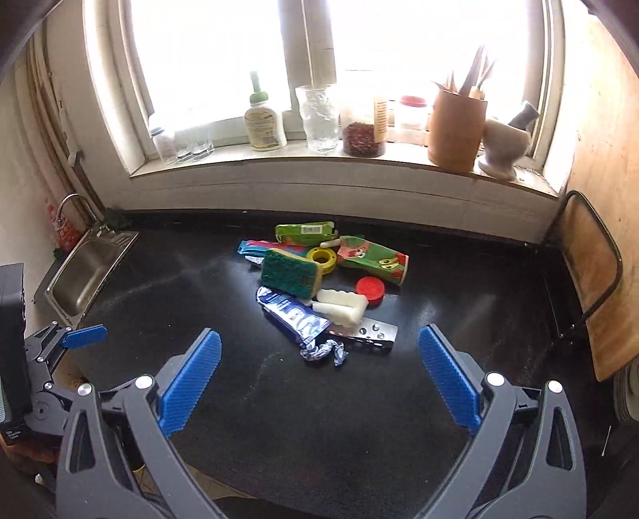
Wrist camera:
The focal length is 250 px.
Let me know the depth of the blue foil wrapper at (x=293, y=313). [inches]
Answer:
14.5
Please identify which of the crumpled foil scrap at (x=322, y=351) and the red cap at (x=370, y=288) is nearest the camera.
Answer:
crumpled foil scrap
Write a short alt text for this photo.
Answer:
Robot grippers with blue pads reach toward a pile of small items on a black kitchen counter under a window.
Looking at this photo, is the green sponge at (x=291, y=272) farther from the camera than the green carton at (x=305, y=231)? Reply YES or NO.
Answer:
NO.
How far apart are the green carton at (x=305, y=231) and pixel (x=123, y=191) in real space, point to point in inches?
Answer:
26.3
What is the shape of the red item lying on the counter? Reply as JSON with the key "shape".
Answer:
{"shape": "round"}
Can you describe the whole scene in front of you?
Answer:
You are facing a black kitchen counter in a corner beneath a bright window, with a small metal sink on the left and a wooden board on the right. A pile of small items, including a sponge, wrappers, a roll of yellow tape and a red lid, sits in the middle of the counter. Jars, a glass, a utensil holder and a mortar and pestle line the windowsill.
